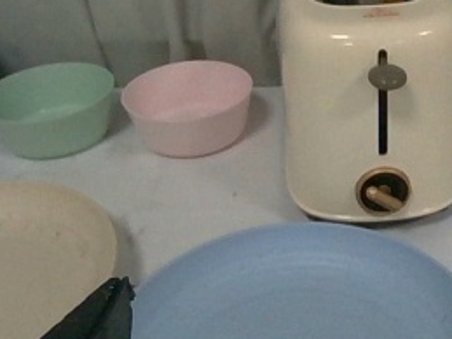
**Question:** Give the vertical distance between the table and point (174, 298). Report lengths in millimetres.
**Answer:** 18 millimetres.

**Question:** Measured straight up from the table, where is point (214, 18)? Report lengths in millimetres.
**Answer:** 88 millimetres.

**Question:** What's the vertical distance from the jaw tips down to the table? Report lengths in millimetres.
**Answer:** 265 millimetres.

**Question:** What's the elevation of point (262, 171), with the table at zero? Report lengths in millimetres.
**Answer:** 0 millimetres.

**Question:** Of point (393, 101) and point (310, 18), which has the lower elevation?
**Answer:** Point (393, 101).

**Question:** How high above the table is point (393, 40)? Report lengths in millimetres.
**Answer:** 152 millimetres.

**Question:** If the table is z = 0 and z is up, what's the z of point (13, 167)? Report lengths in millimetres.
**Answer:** 0 millimetres.

